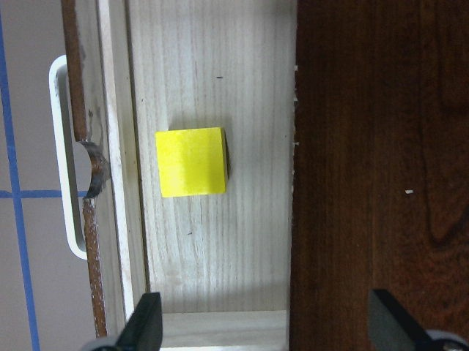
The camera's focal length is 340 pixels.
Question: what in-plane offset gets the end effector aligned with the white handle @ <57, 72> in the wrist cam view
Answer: Left: 14.9 cm, up: 12.5 cm.

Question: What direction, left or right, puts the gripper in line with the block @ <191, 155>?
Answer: Left.

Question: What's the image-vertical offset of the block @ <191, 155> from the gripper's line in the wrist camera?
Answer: Up: 6.3 cm.

